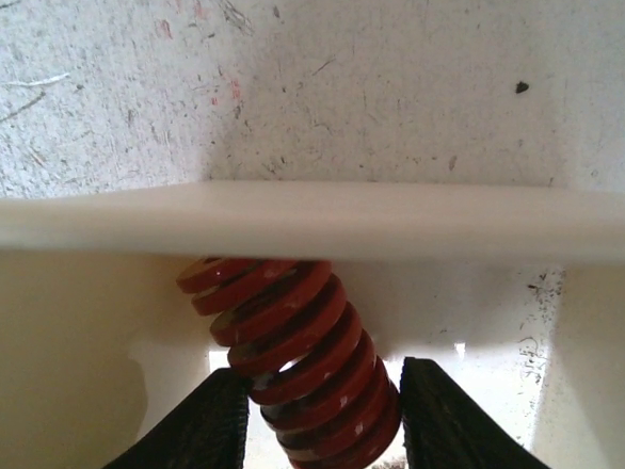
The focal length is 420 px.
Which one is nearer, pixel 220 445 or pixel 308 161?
pixel 220 445

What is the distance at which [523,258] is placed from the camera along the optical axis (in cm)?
10.4

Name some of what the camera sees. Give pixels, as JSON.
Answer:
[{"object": "cream tray", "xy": [294, 214]}]

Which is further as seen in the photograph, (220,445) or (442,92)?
(442,92)

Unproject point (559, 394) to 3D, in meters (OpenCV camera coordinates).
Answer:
(0.067, 0.044, 0.111)

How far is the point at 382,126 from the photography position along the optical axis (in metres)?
0.097

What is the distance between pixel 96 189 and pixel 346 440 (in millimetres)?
83

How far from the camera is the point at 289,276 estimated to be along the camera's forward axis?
8.3 cm

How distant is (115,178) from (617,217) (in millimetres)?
122

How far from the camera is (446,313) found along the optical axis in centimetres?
10.8

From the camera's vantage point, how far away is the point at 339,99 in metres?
0.096

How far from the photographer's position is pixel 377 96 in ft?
0.313

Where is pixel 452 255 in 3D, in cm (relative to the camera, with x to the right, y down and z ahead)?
(3.5, 0.5, 10.4)

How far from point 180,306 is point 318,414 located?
4.6 cm

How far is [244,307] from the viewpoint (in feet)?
0.273

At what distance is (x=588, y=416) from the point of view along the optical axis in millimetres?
111

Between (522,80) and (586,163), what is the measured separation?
26 millimetres
